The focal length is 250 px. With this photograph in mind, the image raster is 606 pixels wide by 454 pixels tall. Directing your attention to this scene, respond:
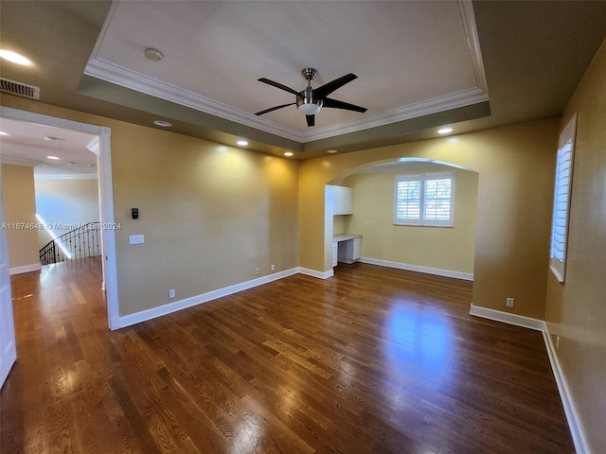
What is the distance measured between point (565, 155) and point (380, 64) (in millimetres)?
2065

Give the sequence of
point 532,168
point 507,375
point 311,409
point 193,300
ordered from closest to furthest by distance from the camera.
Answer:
point 311,409, point 507,375, point 532,168, point 193,300

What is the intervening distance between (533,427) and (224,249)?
4.16m

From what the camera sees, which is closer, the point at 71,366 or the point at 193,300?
the point at 71,366

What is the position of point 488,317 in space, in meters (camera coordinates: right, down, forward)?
(2.63, 1.29, 3.53)

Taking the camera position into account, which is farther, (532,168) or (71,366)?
(532,168)

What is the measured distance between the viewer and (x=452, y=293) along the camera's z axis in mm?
4508

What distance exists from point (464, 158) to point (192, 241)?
4285 mm

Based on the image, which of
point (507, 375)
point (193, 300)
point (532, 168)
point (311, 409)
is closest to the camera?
point (311, 409)

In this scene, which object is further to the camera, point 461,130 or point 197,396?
point 461,130

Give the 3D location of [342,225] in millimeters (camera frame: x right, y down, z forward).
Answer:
(1169, -42, 7383)

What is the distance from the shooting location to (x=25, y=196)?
19.1 ft

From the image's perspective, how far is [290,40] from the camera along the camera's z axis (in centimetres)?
206

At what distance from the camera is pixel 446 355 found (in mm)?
2666

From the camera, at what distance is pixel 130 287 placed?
333 cm

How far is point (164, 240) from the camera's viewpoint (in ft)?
11.9

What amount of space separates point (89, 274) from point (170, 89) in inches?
201

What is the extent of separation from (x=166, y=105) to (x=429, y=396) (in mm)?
4040

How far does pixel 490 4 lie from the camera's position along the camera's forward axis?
1.29 metres

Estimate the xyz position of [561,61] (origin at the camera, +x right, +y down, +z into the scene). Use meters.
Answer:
(1.87, -1.21, 1.80)

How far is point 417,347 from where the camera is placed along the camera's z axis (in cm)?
281

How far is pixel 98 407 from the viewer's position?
1966 millimetres

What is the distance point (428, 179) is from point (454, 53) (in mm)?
3899
